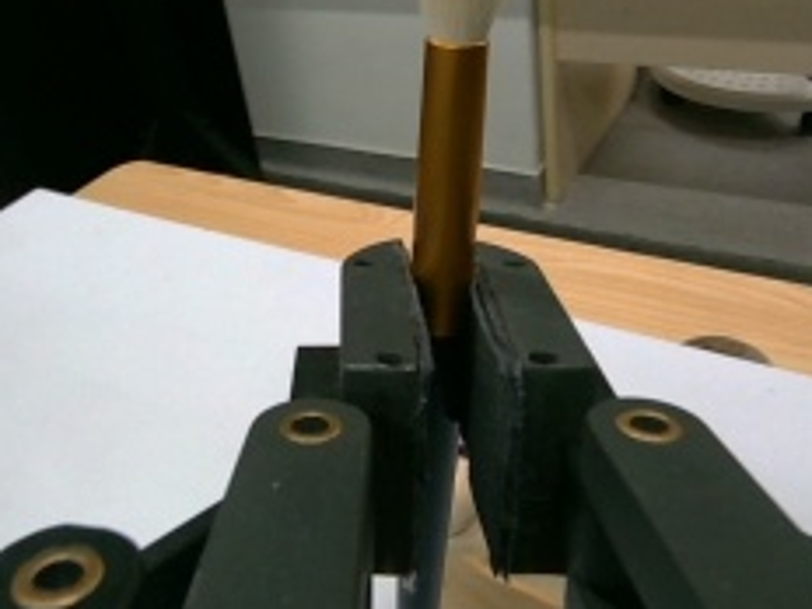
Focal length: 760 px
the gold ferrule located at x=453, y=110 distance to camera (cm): 8.9
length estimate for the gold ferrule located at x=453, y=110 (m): 0.037
